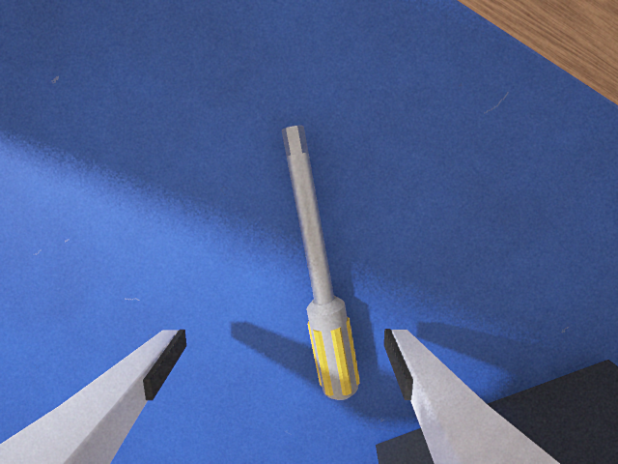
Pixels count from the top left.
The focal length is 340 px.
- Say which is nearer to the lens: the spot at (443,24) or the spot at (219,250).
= spot at (443,24)
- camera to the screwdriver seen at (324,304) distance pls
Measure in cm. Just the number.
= 13.7
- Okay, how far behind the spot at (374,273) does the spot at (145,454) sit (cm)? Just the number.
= 3.0
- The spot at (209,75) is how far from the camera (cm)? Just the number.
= 13.1
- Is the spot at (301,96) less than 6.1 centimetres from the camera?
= No
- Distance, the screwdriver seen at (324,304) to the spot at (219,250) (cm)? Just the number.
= 5.2
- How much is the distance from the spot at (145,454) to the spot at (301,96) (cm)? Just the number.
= 19.5
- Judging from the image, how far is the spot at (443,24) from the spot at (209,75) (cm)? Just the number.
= 9.0
